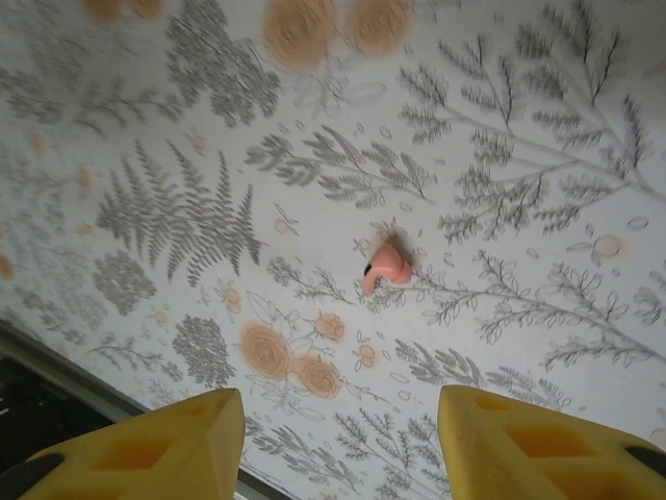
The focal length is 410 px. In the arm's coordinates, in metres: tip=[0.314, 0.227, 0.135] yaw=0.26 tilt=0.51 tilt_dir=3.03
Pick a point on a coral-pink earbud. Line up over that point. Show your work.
Coral-pink earbud: at (387, 266)
Going straight down, the gripper lands at: (453, 264)
Gap right in the picture ≈ -0.029 m
Gap up in the picture ≈ -0.001 m
Picture right, in the arm's axes = (cos(yaw), sin(yaw)) = (cos(0.26), sin(0.26)) = (0.966, 0.257)
Picture up, in the arm's axes = (-sin(yaw), cos(yaw)) = (-0.257, 0.966)
Move = gap right × picture right + gap up × picture up = -0.029 × (0.966, 0.257) + (-0.001) × (-0.257, 0.966) = (-0.028, -0.008) m
Target = tip + move = (0.314, 0.227) + (-0.028, -0.008) = (0.286, 0.219) m
Distance to move = √((-0.028)² + (-0.008)²) = 0.029 m
Lined up before the move (within 0.02 m)? 0.029 ≥ 0.02, so no
